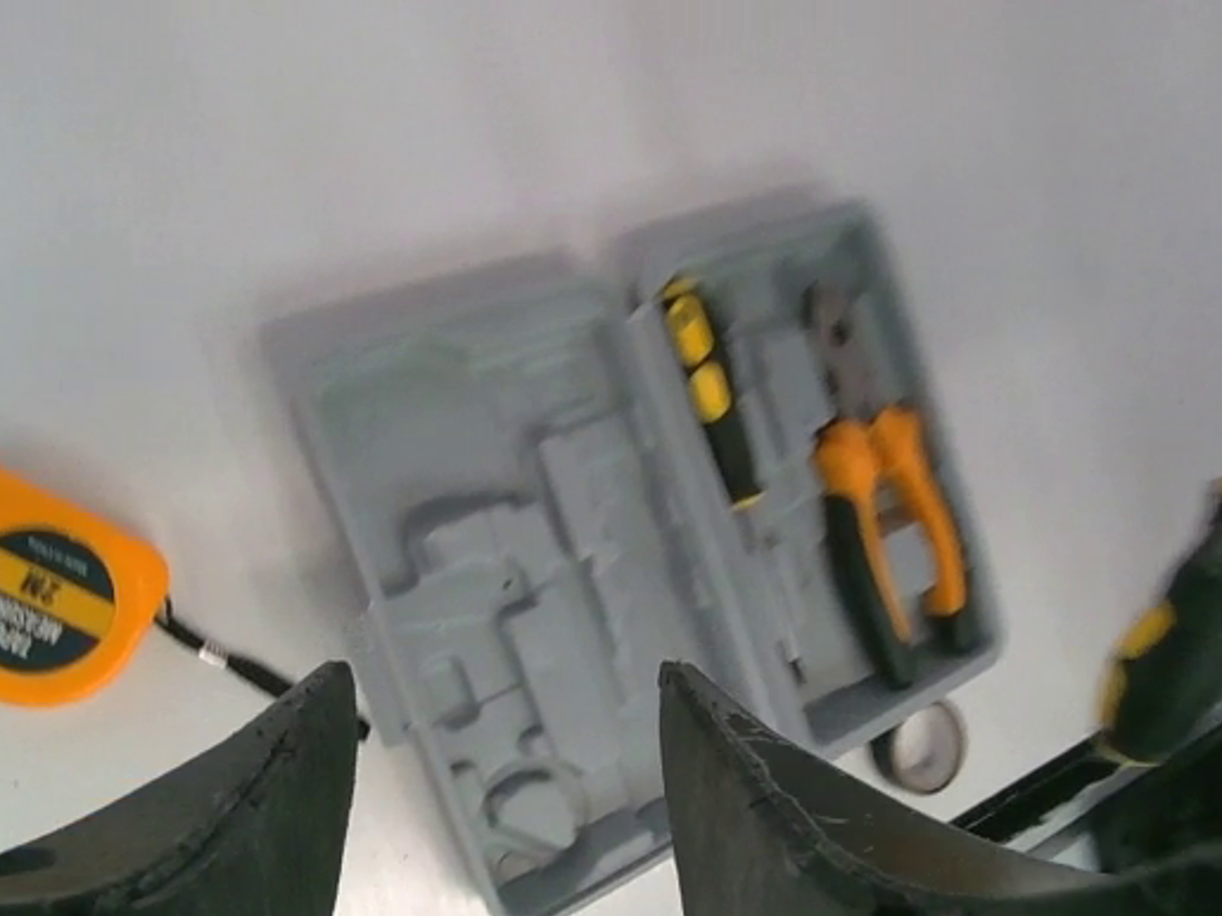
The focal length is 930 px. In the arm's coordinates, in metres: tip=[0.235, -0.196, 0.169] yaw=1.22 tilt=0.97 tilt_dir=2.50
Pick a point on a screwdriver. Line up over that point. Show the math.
Screwdriver: pixel (1173, 658)
Where the gripper would land: (320, 646)
Error right in the image ≈ 0.178 m
Error up in the image ≈ -0.002 m
Image right, in the arm's axes = (cos(yaw), sin(yaw)) = (cos(1.22), sin(1.22)) = (0.344, 0.939)
Image up, in the arm's axes = (-sin(yaw), cos(yaw)) = (-0.939, 0.344)
Move = error right * image right + error up * image up = 0.178 * (0.344, 0.939) + (-0.002) * (-0.939, 0.344) = (0.063, 0.166) m
Goal = tip + move = (0.235, -0.196) + (0.063, 0.166) = (0.298, -0.030) m
Length of the move = sqrt(0.063^2 + 0.166^2) = 0.178 m
Lined up before the move (within 0.02 m)? 0.178 >= 0.02, so no
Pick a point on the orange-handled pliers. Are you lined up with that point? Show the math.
Orange-handled pliers: pixel (874, 440)
Where the gripper would land: (320, 646)
Error right in the image ≈ 0.217 m
Error up in the image ≈ 0.077 m
Image right, in the arm's axes = (cos(yaw), sin(yaw)) = (cos(1.22), sin(1.22)) = (0.344, 0.939)
Image up, in the arm's axes = (-sin(yaw), cos(yaw)) = (-0.939, 0.344)
Move = error right * image right + error up * image up = 0.217 * (0.344, 0.939) + 0.077 * (-0.939, 0.344) = (0.002, 0.230) m
Goal = tip + move = (0.235, -0.196) + (0.002, 0.230) = (0.237, 0.034) m
Length of the move = sqrt(0.002^2 + 0.230^2) = 0.230 m
Lined up (within 0.02 m)? 0.230 >= 0.02, so no
